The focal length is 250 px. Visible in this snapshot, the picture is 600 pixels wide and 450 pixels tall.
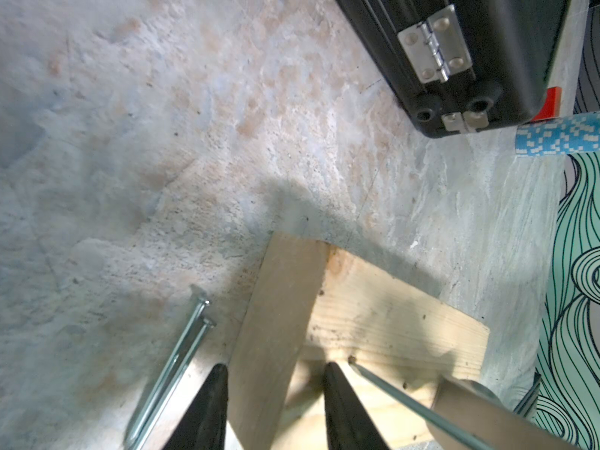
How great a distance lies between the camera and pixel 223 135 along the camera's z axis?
10.0 cm

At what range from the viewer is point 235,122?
0.103 metres

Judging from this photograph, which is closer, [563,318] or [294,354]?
[294,354]

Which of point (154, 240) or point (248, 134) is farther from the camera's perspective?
point (248, 134)

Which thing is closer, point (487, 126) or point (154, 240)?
point (154, 240)

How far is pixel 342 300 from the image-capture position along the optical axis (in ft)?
0.317

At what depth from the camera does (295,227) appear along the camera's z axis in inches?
5.03

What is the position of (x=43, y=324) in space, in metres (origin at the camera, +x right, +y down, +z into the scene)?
(-0.079, 0.029, 0.069)

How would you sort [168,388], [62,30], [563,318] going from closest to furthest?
[62,30] → [168,388] → [563,318]

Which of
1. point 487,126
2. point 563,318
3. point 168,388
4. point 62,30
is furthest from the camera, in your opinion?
point 563,318

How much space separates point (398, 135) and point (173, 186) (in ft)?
0.487

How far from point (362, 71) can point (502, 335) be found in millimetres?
414

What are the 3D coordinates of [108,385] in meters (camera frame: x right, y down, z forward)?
(-0.067, 0.053, 0.081)

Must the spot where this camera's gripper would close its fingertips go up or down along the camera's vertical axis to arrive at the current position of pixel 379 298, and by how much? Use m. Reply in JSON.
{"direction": "up", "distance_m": 0.022}

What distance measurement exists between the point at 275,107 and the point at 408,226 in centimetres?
13.4

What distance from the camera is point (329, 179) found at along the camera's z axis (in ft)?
0.461

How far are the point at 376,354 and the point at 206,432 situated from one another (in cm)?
7.6

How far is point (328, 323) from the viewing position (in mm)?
92

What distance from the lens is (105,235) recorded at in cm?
7.8

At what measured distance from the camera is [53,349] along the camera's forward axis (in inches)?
2.80

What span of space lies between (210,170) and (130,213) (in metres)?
0.032

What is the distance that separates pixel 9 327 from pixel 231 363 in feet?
0.248

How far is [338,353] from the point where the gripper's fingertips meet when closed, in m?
0.025

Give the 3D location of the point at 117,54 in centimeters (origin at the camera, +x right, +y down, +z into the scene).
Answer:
(-5.9, -5.1, 7.6)

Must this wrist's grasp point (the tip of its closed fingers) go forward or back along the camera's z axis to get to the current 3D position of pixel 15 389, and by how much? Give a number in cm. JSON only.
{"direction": "back", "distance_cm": 2.8}

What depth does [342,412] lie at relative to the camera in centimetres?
7.1

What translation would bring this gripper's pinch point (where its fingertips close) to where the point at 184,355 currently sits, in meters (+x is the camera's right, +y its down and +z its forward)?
(-0.037, -0.003, 0.002)
